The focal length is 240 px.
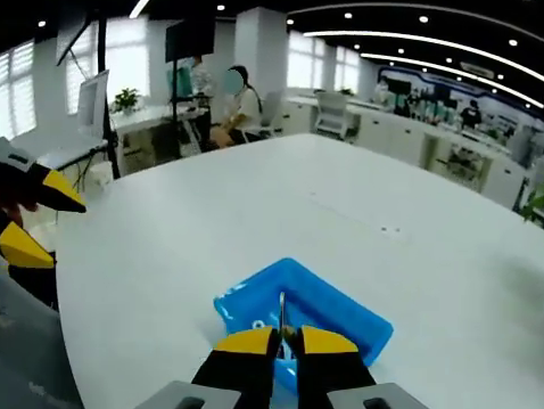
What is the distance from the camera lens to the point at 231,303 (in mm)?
265

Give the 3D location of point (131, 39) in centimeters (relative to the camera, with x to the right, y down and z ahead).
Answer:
(-241.1, -279.0, 283.9)

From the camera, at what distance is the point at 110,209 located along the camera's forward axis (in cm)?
50.2

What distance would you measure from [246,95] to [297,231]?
2.01 m

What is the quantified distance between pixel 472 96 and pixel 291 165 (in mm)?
5776

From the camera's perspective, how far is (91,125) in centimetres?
63.4

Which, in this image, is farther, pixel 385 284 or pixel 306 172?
pixel 306 172

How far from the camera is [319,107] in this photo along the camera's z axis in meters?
2.94

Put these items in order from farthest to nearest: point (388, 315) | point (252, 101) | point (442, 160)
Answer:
point (442, 160)
point (252, 101)
point (388, 315)

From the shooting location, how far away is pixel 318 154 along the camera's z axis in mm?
901

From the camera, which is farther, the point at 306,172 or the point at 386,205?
the point at 306,172

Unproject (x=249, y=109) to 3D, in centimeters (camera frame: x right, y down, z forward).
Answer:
(-22.0, -90.9, 219.2)

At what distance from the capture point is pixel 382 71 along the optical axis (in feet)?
16.77

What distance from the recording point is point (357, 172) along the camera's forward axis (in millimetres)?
749

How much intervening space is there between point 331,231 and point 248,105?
6.612 feet

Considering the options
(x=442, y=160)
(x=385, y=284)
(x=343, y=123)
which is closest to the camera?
(x=385, y=284)

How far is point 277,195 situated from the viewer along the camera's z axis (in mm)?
583

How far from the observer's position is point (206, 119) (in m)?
2.31

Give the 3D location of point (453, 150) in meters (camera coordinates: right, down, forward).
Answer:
(3.097, -0.950, 3.210)

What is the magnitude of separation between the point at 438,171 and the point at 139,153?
4.52 metres

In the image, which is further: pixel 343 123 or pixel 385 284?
pixel 343 123

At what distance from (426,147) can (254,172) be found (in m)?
2.40

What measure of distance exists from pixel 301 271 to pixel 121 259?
0.31 metres
